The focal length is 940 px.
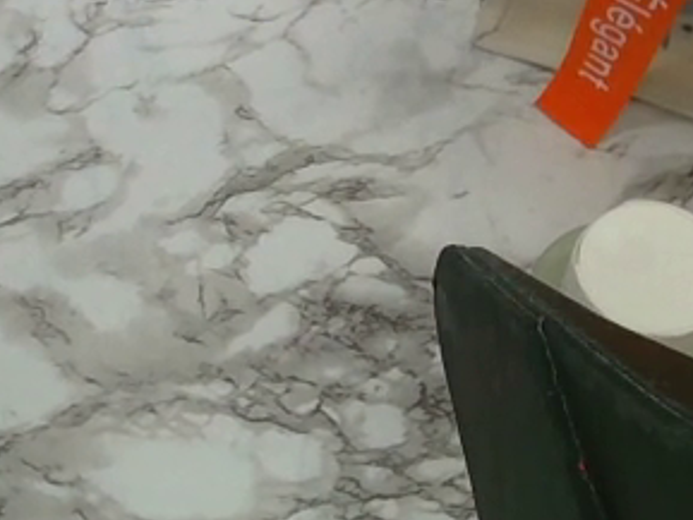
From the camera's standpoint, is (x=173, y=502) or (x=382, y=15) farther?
(x=382, y=15)

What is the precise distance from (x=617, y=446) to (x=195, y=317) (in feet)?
1.322

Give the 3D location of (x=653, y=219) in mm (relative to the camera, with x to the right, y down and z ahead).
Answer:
(98, -14, 322)

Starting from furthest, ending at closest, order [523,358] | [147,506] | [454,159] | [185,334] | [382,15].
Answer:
1. [382,15]
2. [454,159]
3. [185,334]
4. [147,506]
5. [523,358]

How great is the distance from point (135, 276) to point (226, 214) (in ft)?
0.195

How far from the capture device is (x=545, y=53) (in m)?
0.536

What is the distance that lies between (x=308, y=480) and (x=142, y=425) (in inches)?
3.32

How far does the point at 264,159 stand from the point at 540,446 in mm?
421

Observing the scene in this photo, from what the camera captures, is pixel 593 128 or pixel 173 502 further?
pixel 593 128

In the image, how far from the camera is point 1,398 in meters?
0.469

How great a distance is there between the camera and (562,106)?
1.684ft

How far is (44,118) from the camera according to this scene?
1.776 feet

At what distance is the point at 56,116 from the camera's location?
542 millimetres

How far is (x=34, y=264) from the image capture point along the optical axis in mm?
500

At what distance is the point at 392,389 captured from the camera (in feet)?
1.526

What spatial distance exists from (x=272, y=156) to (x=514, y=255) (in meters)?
0.139

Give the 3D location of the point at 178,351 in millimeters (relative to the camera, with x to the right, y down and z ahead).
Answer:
(-85, 46, 476)

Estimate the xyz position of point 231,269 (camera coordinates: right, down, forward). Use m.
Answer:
(-0.061, 0.005, 0.495)

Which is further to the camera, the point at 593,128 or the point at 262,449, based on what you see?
the point at 593,128

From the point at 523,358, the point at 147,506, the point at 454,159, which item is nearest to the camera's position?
the point at 523,358

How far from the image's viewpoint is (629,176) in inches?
19.94

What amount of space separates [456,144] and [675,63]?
4.72 inches

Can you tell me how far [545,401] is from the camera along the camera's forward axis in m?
0.112
